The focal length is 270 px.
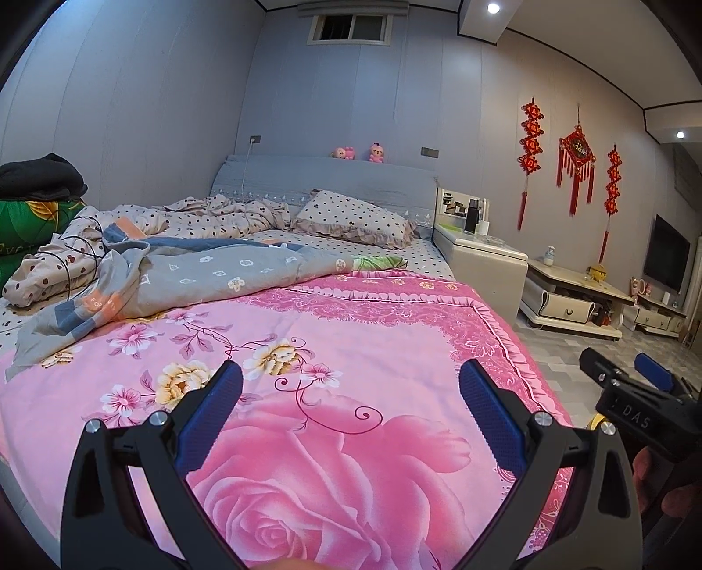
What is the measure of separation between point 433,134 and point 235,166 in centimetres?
186.4

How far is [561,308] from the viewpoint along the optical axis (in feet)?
5.535

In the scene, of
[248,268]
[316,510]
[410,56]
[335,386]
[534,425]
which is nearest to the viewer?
[534,425]

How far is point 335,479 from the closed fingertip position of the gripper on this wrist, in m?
0.169

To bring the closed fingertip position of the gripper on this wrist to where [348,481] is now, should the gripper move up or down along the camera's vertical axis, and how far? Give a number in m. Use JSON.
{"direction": "down", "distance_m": 0.151}

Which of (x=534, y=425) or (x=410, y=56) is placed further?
(x=410, y=56)

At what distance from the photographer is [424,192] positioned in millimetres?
2009

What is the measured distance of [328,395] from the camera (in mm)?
339

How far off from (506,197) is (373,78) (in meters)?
1.686

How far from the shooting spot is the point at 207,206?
1636 millimetres

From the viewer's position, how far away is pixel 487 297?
129.5 centimetres

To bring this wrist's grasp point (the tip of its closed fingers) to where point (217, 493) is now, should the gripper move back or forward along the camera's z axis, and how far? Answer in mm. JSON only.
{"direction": "forward", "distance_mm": 30}

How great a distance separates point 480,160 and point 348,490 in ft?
8.474

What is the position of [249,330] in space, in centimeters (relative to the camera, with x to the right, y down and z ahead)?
(-19.2, 8.5, 47.3)

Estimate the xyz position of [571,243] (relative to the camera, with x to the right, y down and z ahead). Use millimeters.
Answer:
(2285, -436, 2109)

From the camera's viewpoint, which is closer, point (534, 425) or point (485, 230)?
point (534, 425)

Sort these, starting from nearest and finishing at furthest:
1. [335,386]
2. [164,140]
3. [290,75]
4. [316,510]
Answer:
[316,510]
[335,386]
[164,140]
[290,75]

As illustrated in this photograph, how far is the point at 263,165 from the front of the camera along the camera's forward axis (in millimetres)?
2188

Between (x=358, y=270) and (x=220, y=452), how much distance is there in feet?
2.515

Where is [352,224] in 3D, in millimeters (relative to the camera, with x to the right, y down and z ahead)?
(4, -385, 1690)

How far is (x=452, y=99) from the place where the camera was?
6.358 feet

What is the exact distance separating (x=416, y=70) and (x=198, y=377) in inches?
109.94

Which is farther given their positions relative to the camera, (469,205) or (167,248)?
(469,205)

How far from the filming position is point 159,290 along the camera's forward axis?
46.5cm

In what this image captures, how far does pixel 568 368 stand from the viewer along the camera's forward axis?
1254 millimetres

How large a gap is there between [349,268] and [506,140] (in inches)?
87.51

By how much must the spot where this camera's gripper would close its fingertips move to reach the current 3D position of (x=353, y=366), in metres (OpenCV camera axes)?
(0.002, 0.094, 0.282)
